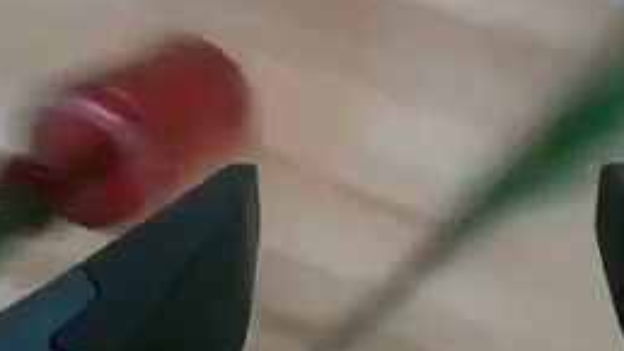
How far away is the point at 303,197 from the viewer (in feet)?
1.23

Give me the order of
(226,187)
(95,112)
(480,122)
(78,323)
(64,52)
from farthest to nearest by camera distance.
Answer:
(64,52) → (480,122) → (95,112) → (226,187) → (78,323)

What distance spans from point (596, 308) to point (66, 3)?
11.08 inches

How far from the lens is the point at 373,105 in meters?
0.35

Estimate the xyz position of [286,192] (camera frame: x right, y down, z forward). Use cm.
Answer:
(-1.1, 0.7, 37.6)

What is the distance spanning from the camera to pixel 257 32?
13.90 inches

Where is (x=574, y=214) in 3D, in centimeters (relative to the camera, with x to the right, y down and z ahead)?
(11.4, 1.7, 33.9)

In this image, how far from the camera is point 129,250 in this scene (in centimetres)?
8.2

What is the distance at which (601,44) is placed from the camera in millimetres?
311

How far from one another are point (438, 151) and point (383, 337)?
0.10 meters

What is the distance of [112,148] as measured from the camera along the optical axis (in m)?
0.28

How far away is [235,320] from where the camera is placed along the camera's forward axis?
96 mm

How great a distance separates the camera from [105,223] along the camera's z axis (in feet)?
0.95

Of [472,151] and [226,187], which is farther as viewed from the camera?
[472,151]

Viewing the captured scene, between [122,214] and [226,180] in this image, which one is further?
[122,214]

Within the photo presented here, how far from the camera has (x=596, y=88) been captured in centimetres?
31.5

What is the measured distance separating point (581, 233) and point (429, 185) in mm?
69

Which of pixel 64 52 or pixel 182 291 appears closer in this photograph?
pixel 182 291

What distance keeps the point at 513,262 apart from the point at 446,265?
0.101 ft

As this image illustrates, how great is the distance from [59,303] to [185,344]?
0.01 m

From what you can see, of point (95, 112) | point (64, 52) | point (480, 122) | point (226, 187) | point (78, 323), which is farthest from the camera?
point (64, 52)

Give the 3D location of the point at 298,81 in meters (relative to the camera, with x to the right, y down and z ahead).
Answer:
(-0.006, -0.043, 0.355)

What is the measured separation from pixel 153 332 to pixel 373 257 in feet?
1.02
